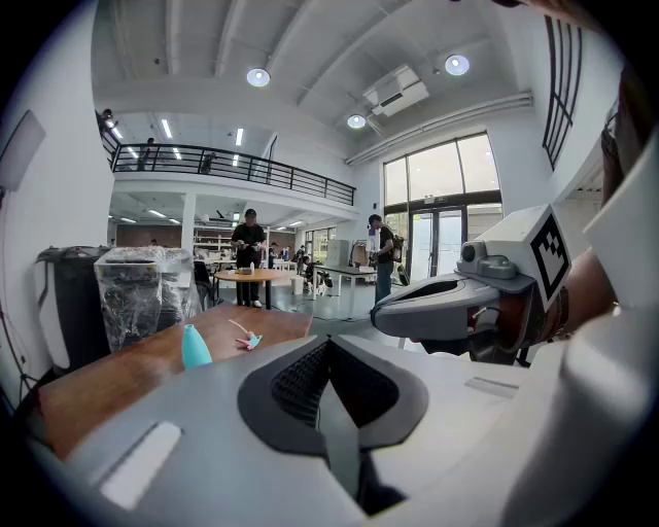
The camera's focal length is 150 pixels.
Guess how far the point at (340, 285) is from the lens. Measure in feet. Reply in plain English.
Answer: Depth: 12ft.
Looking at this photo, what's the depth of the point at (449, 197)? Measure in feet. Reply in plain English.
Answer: Roughly 11ft from the viewpoint.
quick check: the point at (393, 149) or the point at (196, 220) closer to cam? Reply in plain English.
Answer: The point at (196, 220) is closest.
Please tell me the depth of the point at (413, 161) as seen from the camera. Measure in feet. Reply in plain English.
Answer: It's roughly 13ft from the lens.
